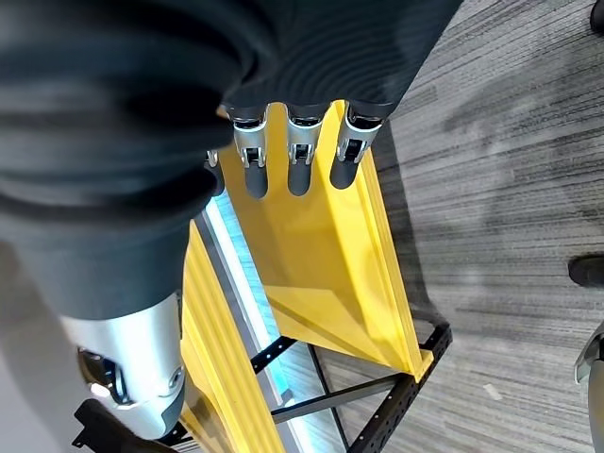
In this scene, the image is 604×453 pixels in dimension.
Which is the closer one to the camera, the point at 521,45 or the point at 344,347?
the point at 521,45

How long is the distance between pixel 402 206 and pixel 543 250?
253mm

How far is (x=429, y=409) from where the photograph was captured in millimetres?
822

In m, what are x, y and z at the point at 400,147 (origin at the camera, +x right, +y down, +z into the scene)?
(0.233, -0.193, 0.613)

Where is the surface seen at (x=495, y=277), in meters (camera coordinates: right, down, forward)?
(0.406, 0.071, 0.582)

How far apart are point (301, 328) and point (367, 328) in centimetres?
24.6

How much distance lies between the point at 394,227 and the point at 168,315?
26.43 inches

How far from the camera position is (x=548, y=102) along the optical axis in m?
0.450

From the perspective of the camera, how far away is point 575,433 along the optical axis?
581mm

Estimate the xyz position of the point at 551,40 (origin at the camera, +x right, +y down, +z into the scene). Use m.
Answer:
(0.382, -0.291, 0.422)

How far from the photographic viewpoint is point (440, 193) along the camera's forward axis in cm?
59.5

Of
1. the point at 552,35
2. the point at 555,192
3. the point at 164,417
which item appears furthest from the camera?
the point at 555,192

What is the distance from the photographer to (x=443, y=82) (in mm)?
528

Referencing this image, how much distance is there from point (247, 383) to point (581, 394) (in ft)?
2.116

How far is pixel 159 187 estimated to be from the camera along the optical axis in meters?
0.054

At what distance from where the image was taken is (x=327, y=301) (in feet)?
2.284

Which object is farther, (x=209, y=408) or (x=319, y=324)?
(x=319, y=324)

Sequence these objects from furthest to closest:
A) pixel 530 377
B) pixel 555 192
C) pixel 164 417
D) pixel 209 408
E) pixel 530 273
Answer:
pixel 530 377 → pixel 530 273 → pixel 555 192 → pixel 209 408 → pixel 164 417

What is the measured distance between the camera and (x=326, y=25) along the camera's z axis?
60mm

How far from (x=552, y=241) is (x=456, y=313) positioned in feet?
0.784

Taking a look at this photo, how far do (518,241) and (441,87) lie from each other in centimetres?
30.9

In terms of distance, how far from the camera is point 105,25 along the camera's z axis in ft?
0.121

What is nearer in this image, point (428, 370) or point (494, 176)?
point (494, 176)
